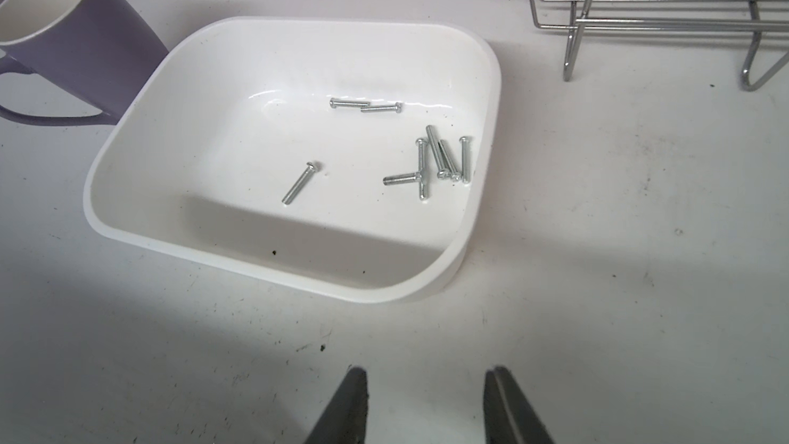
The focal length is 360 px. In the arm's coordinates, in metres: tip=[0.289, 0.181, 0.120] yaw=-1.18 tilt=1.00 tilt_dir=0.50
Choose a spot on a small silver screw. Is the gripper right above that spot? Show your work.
Small silver screw: at (334, 101)
Where the gripper would land: (459, 394)
Error right in the image ≈ -0.094 m
Error up in the image ≈ 0.194 m
Image right, in the arm's axes = (cos(yaw), sin(yaw)) = (cos(-1.18), sin(-1.18)) = (0.381, -0.925)
Image up, in the arm's axes = (-sin(yaw), cos(yaw)) = (0.925, 0.381)
Move = error right × image right + error up × image up = -0.094 × (0.381, -0.925) + 0.194 × (0.925, 0.381) = (0.144, 0.161) m
Goal = tip + move = (0.289, 0.181) + (0.144, 0.161) = (0.433, 0.342) m
Distance to move = √(0.144² + 0.161²) = 0.216 m
Lined up (within 0.02 m)? 0.216 ≥ 0.02, so no
